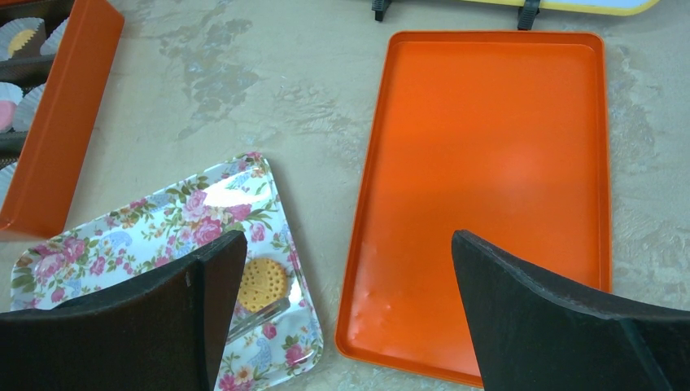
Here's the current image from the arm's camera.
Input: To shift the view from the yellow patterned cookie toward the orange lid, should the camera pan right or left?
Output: right
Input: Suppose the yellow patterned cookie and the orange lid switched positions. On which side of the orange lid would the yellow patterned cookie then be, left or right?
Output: right
